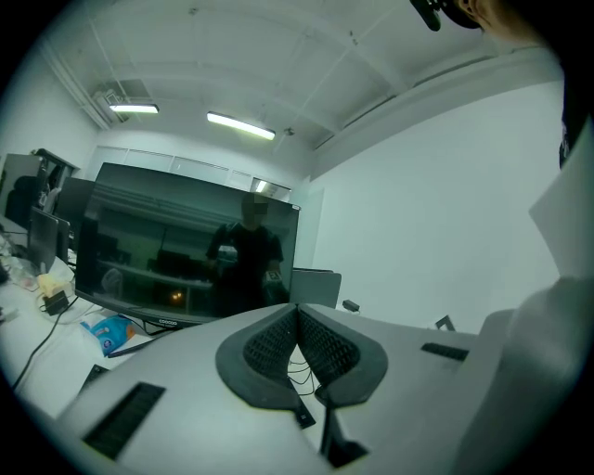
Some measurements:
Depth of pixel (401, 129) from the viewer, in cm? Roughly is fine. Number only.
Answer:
164
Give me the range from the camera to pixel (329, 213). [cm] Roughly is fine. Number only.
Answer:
250
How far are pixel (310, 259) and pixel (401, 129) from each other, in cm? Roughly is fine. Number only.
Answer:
285
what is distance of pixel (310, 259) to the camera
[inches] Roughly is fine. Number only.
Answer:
107
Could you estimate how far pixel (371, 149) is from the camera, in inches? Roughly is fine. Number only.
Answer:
71
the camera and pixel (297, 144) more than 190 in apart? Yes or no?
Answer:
No.
